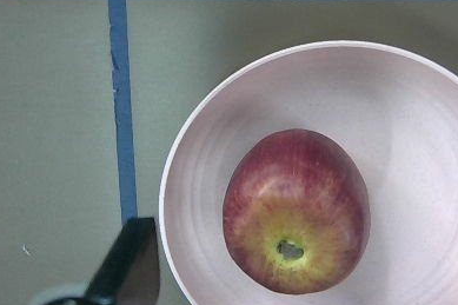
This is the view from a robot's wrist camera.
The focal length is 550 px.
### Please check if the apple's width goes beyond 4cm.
yes

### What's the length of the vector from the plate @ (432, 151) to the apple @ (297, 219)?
approximately 10.1cm

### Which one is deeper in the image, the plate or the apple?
the plate

